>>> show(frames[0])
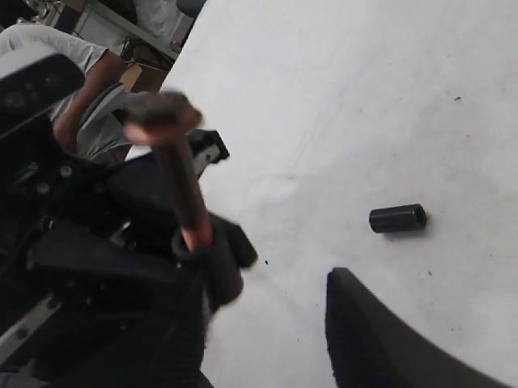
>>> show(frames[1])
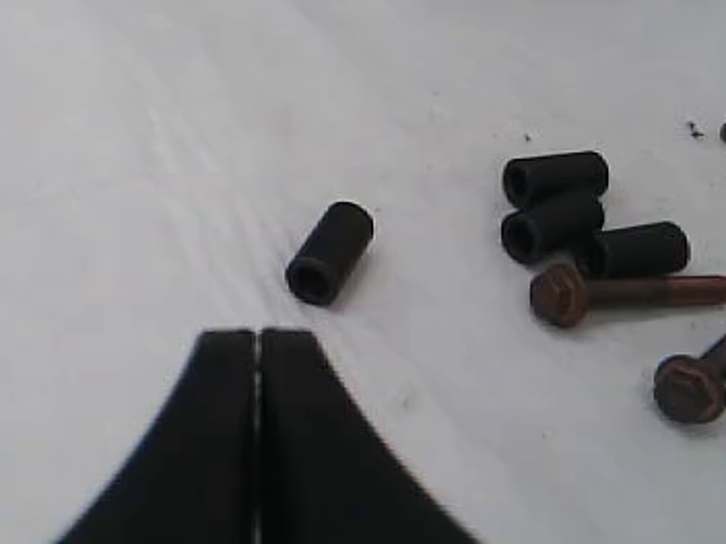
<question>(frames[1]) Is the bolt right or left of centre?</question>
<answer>right</answer>
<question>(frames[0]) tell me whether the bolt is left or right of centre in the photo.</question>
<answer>left</answer>
